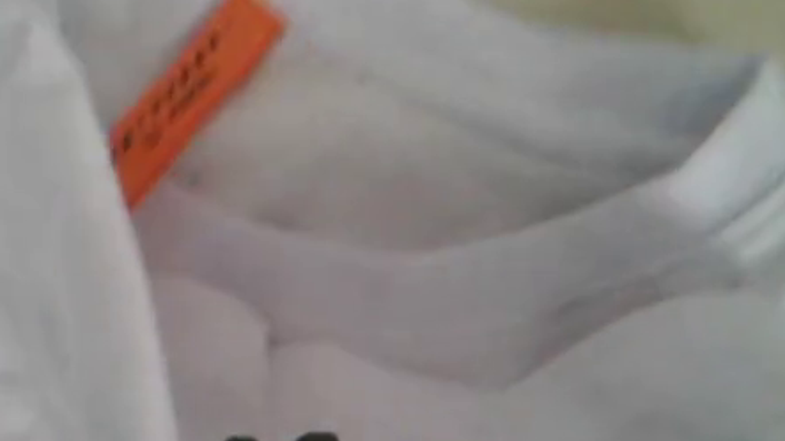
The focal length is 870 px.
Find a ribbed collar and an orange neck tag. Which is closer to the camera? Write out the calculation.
Ribbed collar: pixel (706, 201), depth: about 17.0 cm
Orange neck tag: pixel (197, 89), depth: about 19.1 cm
Compare the depths: 17.0 < 19.1
Answer: ribbed collar
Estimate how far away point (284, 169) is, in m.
0.19
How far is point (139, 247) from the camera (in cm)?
19.7
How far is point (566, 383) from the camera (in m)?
0.18
